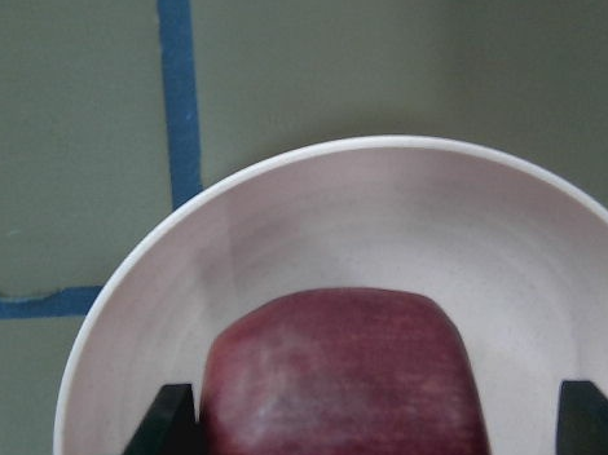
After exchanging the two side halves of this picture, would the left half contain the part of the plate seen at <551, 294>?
Yes
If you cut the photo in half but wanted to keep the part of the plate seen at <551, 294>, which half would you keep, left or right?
Right
